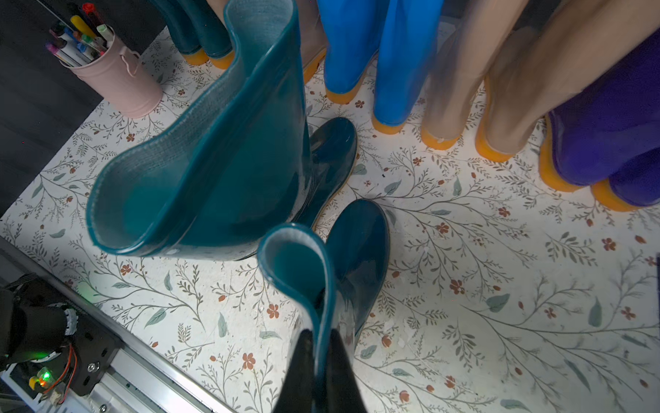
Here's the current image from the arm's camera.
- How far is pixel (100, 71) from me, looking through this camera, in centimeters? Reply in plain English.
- In camera coordinates, pixel (100, 71) has a depth of 38.3 cm.
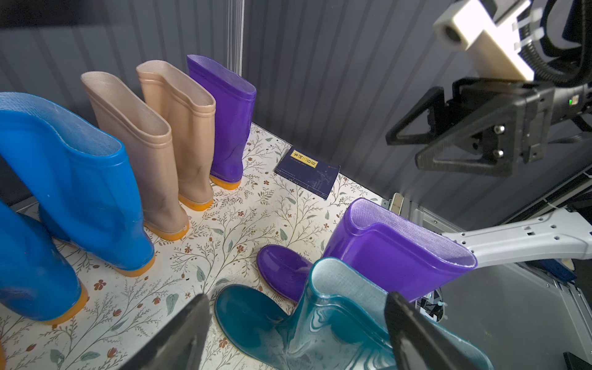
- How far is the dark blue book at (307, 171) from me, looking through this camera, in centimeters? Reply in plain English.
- In camera coordinates, the dark blue book at (307, 171) has a depth of 67.2 cm.
